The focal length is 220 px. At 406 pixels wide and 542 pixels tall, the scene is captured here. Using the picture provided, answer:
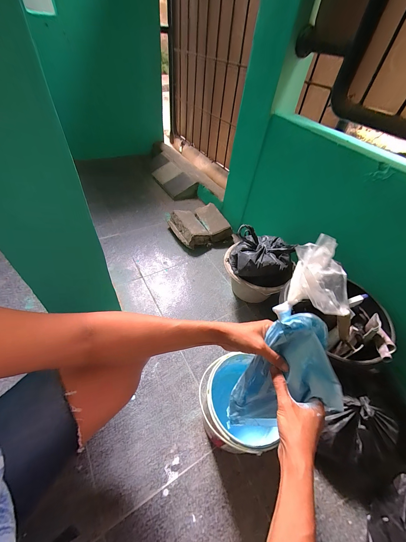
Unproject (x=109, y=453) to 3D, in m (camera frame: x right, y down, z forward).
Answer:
(-0.222, 0.433, 0.525)

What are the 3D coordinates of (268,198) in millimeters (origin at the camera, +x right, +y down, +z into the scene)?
(287, -321, 974)

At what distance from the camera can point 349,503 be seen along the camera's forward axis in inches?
19.94

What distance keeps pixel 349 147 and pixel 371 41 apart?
22.9cm

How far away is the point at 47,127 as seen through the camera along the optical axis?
34.9cm

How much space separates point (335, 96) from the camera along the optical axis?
2.037 feet

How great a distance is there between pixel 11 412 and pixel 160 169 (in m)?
1.448

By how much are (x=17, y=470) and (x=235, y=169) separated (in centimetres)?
112.6

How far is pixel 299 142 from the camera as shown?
0.726 m

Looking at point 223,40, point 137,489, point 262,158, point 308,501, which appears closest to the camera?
point 308,501

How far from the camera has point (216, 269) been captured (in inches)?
37.73

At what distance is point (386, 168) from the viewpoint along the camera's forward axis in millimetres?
529

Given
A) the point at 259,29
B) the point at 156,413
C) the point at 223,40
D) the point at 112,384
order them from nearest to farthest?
the point at 112,384 < the point at 156,413 < the point at 259,29 < the point at 223,40

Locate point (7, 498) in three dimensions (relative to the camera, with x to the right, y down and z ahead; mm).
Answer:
(-247, 287, 278)

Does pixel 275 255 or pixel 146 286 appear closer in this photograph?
pixel 275 255

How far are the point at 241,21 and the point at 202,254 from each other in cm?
109.9

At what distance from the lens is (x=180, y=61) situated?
4.218 ft

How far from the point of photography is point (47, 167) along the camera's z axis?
0.390m

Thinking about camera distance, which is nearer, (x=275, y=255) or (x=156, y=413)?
(x=156, y=413)

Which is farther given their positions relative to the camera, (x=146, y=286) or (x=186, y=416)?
(x=146, y=286)

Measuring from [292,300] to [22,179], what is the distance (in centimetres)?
51.6

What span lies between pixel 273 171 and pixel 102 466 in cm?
105.1

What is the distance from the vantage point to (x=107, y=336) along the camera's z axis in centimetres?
32.3
